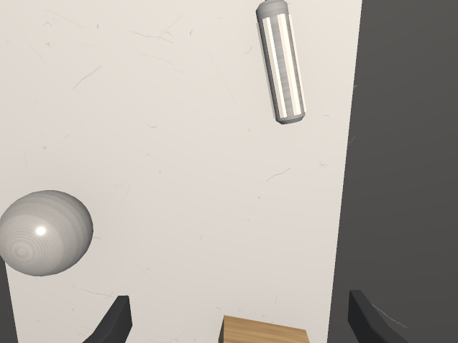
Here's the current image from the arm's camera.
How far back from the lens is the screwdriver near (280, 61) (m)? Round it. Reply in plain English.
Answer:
The distance from the camera to the screwdriver near (280, 61) is 0.20m.
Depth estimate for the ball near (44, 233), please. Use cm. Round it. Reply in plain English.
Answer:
The distance between the lens and the ball near (44, 233) is 19cm.
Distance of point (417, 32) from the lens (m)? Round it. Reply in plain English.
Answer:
Point (417, 32) has a depth from the camera of 0.22m.
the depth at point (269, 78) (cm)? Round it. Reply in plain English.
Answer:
Along the camera's viewing axis, point (269, 78) is 21cm out.
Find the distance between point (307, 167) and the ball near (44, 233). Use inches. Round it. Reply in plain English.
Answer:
The direct distance between point (307, 167) and the ball near (44, 233) works out to 7in.
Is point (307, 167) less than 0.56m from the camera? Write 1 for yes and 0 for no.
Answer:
1
